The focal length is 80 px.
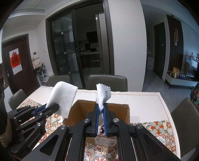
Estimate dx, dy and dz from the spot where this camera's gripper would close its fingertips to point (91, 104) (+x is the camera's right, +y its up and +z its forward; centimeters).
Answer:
(-4.2, -4.7, 20.2)

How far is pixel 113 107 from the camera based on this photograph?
30.7 cm

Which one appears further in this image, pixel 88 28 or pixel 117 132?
pixel 88 28

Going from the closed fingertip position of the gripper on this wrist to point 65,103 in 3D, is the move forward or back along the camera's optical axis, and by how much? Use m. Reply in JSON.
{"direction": "forward", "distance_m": 0.023}

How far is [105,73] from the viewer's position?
1658mm

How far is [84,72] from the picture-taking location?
313.3cm

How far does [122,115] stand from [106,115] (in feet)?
0.882

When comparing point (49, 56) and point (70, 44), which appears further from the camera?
point (49, 56)

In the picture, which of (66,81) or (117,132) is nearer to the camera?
(117,132)

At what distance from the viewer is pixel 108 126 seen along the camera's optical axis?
70 millimetres

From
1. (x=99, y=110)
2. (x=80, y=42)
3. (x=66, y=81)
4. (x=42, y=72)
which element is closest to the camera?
(x=99, y=110)

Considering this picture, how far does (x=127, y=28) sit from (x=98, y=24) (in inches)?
23.95

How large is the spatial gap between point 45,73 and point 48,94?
1493 millimetres

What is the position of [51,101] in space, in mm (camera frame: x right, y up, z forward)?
(-103, -35, 136)

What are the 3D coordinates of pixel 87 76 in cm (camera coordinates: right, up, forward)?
(-45.6, 30.0, 270.8)

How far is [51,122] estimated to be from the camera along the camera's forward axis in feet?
1.248

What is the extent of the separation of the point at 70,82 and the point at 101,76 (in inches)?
13.53

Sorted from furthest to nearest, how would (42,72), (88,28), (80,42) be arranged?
1. (80,42)
2. (88,28)
3. (42,72)

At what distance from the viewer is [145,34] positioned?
90.0 centimetres

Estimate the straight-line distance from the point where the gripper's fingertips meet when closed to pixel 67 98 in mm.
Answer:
78

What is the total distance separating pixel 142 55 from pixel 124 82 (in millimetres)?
864

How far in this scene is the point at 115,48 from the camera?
1164 mm

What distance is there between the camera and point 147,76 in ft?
8.051

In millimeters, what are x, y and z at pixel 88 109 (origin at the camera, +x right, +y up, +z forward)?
(-58, -119, 358)

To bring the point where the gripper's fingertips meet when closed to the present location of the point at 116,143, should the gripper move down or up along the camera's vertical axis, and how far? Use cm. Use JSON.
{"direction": "down", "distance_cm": 16.3}

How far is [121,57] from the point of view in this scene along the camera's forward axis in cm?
121.8

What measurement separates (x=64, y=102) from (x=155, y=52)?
361.2cm
